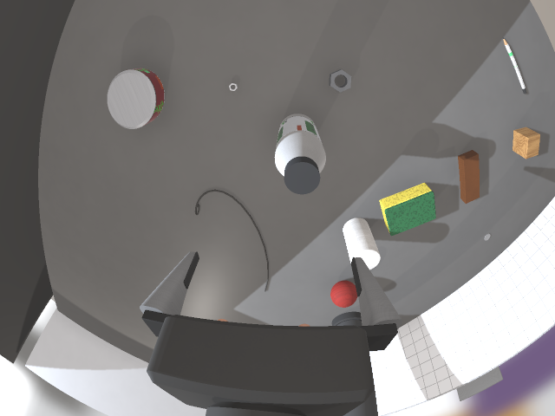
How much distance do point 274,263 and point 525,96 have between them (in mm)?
575

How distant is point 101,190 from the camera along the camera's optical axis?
0.388 m

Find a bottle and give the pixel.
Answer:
[299,153]

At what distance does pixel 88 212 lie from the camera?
42.2 cm

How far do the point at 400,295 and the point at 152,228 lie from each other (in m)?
0.565

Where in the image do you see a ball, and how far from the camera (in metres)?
(343, 294), 0.439 metres

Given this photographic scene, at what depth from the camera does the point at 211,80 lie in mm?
286

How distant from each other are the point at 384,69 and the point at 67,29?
49.9 cm

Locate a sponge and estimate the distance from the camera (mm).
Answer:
(408,209), 340 mm

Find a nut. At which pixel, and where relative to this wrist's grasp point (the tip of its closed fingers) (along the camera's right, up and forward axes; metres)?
[345,85], offset (0.087, 0.184, 0.120)

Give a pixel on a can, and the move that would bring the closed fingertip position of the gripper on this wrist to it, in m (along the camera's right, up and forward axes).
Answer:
(135,98), offset (-0.184, 0.177, 0.114)

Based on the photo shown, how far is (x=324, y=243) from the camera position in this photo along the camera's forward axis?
1.402 feet

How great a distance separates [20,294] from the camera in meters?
0.501

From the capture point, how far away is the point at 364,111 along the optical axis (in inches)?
11.78

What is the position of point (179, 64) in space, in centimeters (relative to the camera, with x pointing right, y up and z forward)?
(-13.2, 19.2, 27.3)

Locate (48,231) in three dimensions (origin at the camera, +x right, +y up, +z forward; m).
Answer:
(-0.633, -0.066, 0.471)

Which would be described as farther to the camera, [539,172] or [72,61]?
[539,172]

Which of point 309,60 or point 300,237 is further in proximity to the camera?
point 300,237

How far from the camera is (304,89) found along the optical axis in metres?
0.289

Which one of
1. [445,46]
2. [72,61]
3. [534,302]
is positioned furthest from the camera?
[534,302]

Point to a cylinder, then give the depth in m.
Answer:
(361, 242), 0.345 m

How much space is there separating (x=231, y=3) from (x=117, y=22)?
17.3 cm

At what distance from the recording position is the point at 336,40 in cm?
25.0
